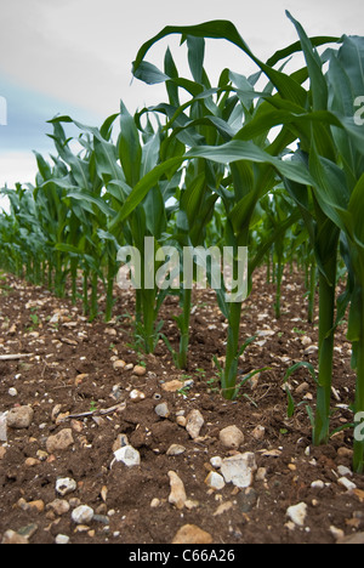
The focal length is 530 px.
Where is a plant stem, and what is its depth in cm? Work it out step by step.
Location: (325, 352)
Opposite edges: (318, 444), (335, 255)
Apparent span = √((335 − 318)² + (444 − 255)²) = 190 px
Physical span ≈ 30.1 cm
Distance from the camera = focal length × physical span / apparent span = 530 × 30.1 / 190 = 84.0 cm
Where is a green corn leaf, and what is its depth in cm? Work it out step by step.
Location: (234, 39)
Opposite edges: (163, 29), (305, 91)
Apparent span = √((305 − 163)² + (91 − 29)²) = 155 px
Physical span ≈ 22.8 cm
Distance from the camera = focal length × physical span / apparent span = 530 × 22.8 / 155 = 78.0 cm
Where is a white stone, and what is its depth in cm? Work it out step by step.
Location: (176, 490)
Opposite edges: (172, 471), (180, 509)
Apparent span = √((180 − 172)² + (509 − 471)²) = 39 px
Physical span ≈ 5.7 cm
Distance from the camera = focal length × physical span / apparent span = 530 × 5.7 / 39 = 77.5 cm
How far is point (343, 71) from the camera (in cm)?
76.4
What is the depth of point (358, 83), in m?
0.782
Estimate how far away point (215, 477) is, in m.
0.829
